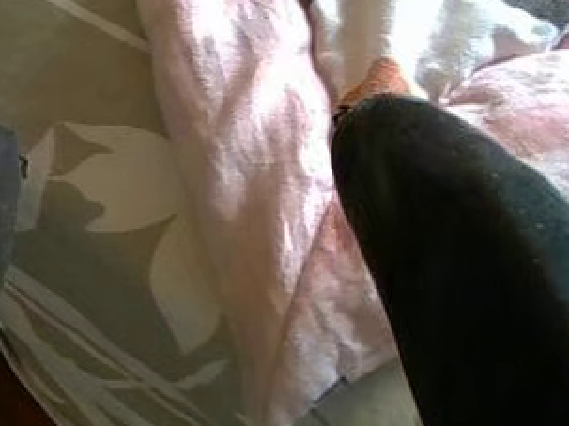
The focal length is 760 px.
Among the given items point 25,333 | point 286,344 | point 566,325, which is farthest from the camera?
point 25,333

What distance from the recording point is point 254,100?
183 millimetres

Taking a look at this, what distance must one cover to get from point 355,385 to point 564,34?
0.102 m

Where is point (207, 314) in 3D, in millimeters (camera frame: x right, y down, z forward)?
(-21, 27, 200)

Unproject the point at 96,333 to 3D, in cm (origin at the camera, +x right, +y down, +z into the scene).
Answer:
(-6.3, 4.0, 24.8)

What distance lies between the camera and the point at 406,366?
94 mm

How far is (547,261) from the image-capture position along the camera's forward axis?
0.217ft

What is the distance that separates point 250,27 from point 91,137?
5.9 cm

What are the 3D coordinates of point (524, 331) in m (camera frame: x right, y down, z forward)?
(0.019, 0.010, 0.066)

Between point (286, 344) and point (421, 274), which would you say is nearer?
point (421, 274)

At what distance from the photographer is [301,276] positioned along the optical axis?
17.1cm

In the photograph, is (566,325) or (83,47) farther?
(83,47)

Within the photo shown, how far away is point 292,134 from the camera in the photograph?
180 millimetres

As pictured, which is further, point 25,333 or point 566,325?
point 25,333

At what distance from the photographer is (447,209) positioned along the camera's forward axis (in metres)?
0.076

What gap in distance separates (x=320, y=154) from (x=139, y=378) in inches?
4.37

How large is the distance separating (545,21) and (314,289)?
0.300ft

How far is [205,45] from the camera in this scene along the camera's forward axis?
0.188 meters

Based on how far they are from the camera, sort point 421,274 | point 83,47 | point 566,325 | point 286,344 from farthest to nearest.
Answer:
point 83,47 → point 286,344 → point 421,274 → point 566,325

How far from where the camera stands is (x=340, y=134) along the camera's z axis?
0.348 feet

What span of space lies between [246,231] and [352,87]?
0.145 feet

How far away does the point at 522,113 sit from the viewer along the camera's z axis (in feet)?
0.589
